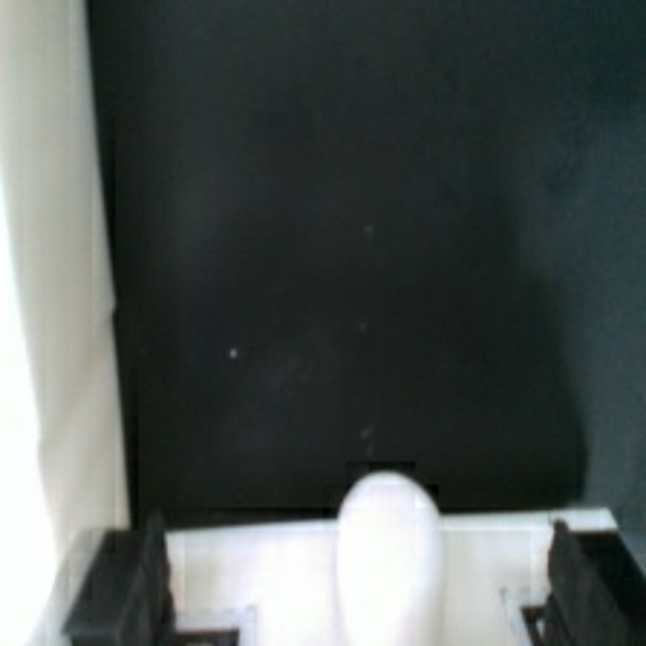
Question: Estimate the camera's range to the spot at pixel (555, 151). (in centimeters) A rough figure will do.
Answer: around 9 centimeters

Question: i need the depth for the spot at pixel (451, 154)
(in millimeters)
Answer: around 93 millimeters

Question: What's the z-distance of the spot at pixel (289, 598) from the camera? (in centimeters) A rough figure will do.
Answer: around 9 centimeters

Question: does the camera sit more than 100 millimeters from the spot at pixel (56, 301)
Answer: no

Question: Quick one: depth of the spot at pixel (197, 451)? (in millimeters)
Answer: around 106 millimeters

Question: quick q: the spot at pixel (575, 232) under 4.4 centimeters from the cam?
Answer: no

